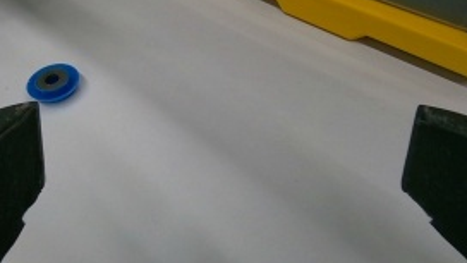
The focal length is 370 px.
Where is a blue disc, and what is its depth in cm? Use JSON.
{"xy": [52, 83], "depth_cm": 21.7}
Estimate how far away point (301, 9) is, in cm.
24.5
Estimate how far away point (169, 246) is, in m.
0.15
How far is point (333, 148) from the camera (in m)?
0.18
